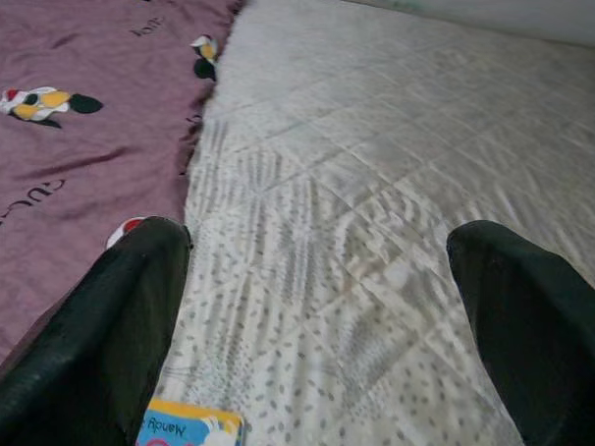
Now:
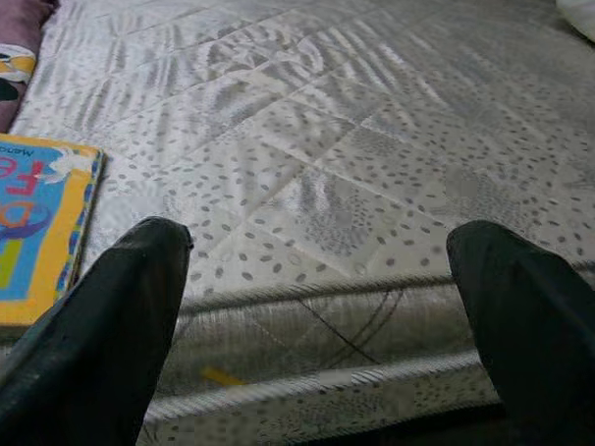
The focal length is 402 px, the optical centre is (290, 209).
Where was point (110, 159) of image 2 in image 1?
[249, 428]
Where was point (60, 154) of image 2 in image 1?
[207, 430]
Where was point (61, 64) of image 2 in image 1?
[203, 239]
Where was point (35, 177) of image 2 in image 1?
out of view
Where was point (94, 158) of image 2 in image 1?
[236, 436]
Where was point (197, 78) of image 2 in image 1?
[334, 288]
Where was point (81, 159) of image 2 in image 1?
[225, 437]
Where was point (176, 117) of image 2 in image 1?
[312, 362]
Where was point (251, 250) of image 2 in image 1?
out of view
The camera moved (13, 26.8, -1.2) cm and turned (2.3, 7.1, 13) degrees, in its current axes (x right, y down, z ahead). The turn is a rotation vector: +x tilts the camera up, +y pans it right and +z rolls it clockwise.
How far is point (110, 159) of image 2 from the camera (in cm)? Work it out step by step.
In image 1: (249, 428)
Lens distortion: small
Corrected for the turn = (249, 428) rotated by (-2.3, -7.1, -13) degrees = (251, 462)
Disparity in y = 462 - 159 = 303 px
Pixels from centre = 462 - 209 = 253 px
Depth = (focal length * move down - pixels from centre * move ahead) / disparity = (402 * 26.8 - 253 * (-1.2)) / 303 = (10773.6 - (-303.6)) / 303 = 11077.2 / 303 = 36.6 cm
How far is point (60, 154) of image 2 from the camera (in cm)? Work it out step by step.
In image 1: (207, 430)
Lens distortion: small
Corrected for the turn = (207, 430) rotated by (-2.3, -7.1, -13) degrees = (208, 477)
Disparity in y = 477 - 154 = 323 px
Pixels from centre = 477 - 209 = 268 px
Depth = (focal length * move down - pixels from centre * move ahead) / disparity = (402 * 26.8 - 268 * (-1.2)) / 323 = (10773.6 - (-321.6)) / 323 = 11095.2 / 323 = 34.4 cm
